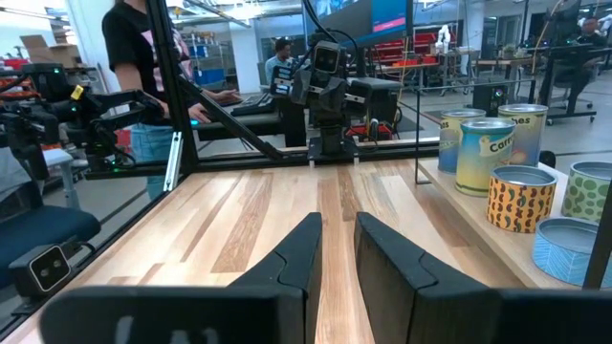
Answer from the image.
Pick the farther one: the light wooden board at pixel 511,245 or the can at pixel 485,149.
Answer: the can
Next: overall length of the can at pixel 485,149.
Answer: Best guess, 4.4 inches.
